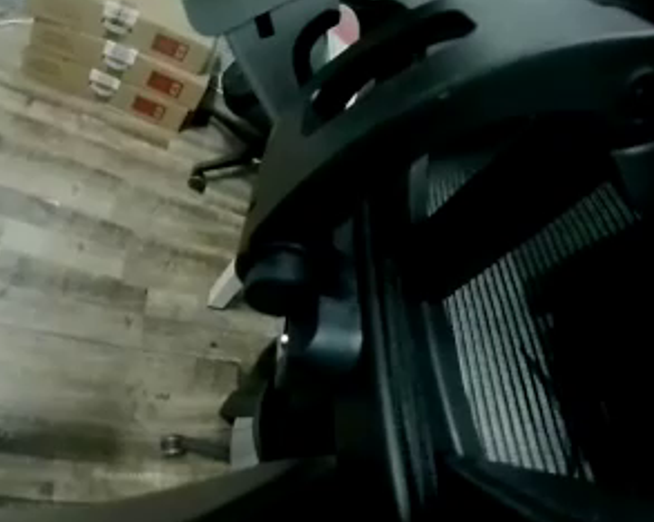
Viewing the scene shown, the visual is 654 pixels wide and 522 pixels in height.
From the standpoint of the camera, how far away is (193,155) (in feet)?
4.649

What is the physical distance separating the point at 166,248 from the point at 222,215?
11.34 inches

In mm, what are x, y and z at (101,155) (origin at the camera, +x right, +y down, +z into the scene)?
(-839, -397, 1150)

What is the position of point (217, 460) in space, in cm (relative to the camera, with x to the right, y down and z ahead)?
(-33.0, 56.1, 86.6)

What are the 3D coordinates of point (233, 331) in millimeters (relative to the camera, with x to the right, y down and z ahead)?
(-318, 231, 1115)

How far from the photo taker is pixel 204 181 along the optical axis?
1359 mm

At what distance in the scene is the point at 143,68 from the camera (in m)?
1.162

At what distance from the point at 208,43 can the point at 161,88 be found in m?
0.249

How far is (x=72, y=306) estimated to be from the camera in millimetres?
859

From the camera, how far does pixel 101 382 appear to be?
0.807m

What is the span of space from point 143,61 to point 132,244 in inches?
27.32

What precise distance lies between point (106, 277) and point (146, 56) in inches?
32.32

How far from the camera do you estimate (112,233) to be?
1.044 meters

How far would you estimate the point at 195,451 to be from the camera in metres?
0.836

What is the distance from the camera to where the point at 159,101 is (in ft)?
4.211

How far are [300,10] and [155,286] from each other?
1.061 m

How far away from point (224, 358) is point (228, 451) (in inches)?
11.42

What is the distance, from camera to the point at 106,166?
1143 mm
